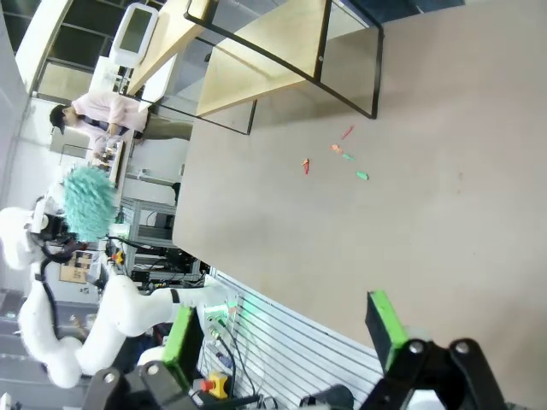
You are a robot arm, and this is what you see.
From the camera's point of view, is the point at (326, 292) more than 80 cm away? No
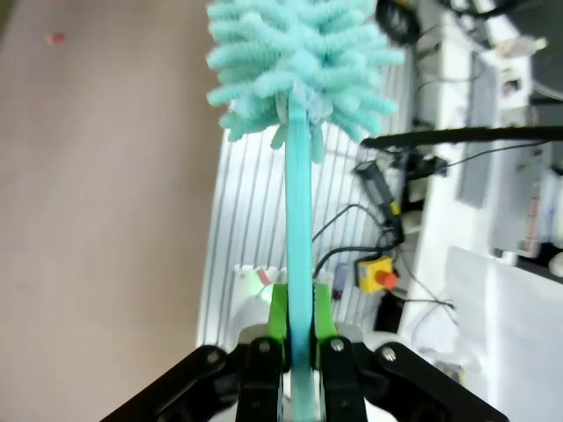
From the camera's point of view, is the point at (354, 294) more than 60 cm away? Yes
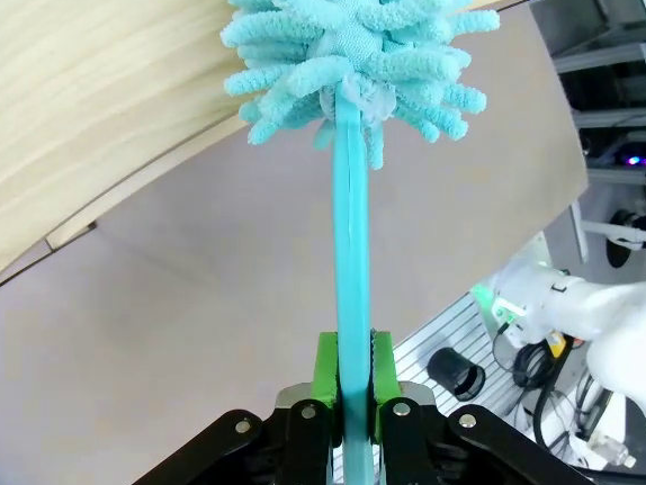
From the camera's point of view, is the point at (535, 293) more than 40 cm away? Yes
